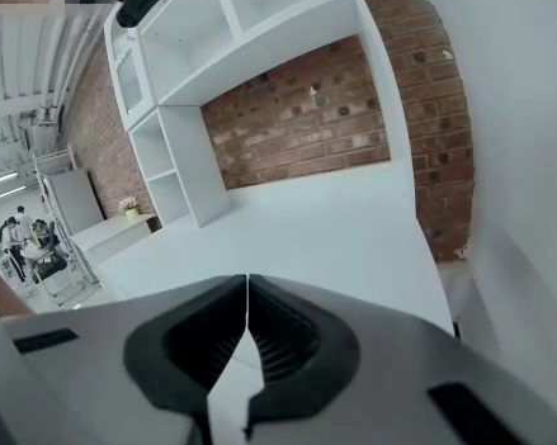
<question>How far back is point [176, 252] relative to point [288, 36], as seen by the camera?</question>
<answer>22.4cm</answer>
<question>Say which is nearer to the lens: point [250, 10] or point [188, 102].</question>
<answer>Point [250, 10]</answer>
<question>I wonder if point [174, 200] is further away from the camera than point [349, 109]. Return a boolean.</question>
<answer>True</answer>
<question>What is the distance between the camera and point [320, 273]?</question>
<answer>37.3cm</answer>
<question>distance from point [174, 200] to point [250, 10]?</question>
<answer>88.7cm</answer>
